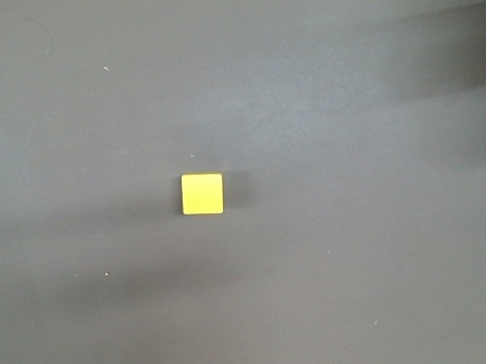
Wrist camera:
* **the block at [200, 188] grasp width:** 0.048 m
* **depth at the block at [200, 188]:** 0.491 m
